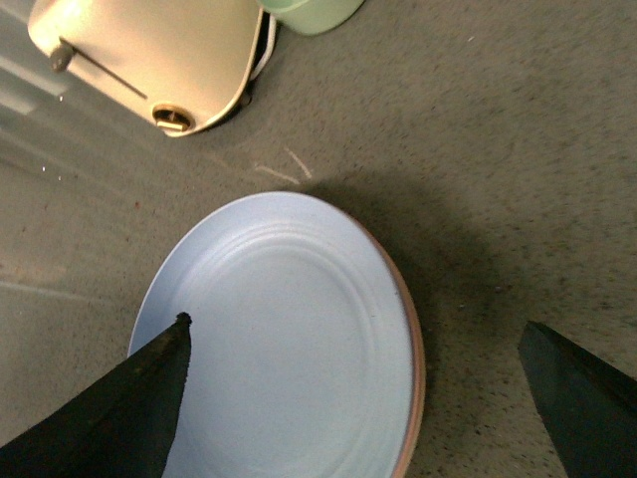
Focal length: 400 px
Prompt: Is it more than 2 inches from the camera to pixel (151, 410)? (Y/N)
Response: Y

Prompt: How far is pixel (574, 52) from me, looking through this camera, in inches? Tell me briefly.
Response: I'd say 9.1 inches.

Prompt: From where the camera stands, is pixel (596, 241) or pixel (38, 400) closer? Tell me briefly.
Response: Pixel (596, 241) is nearer the lens.

